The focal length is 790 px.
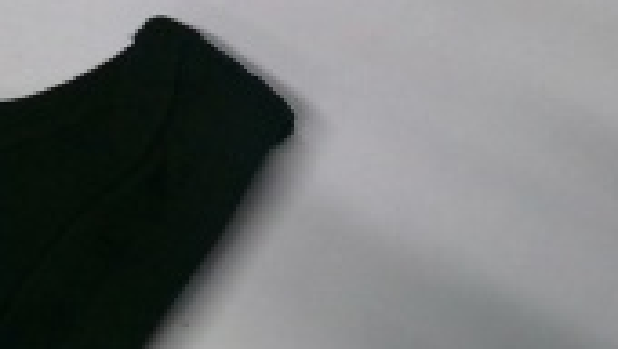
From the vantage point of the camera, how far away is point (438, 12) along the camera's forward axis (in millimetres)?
199

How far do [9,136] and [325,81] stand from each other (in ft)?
0.28

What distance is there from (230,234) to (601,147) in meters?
0.08

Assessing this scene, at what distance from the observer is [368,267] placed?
0.573ft

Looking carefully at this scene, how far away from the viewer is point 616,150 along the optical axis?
175mm

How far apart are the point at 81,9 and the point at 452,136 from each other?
114mm

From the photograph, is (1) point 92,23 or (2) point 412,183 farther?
(1) point 92,23

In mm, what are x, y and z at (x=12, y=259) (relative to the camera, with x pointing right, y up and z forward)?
(-72, -21, 188)

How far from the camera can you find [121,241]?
0.604 feet

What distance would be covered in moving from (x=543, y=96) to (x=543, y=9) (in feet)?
0.08

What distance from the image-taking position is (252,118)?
19.0cm

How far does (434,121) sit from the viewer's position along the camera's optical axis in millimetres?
186

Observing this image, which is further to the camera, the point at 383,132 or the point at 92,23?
the point at 92,23

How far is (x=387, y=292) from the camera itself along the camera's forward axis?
0.17 m

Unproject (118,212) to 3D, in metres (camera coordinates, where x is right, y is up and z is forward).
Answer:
(-0.046, -0.009, 0.187)

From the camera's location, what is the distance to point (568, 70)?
0.18m

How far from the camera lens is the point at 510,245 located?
0.17 m

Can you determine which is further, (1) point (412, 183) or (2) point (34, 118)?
(2) point (34, 118)

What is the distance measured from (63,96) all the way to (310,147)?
7.1 cm

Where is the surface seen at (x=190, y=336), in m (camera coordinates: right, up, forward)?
(-0.026, -0.036, 0.176)

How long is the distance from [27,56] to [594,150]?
0.499 feet
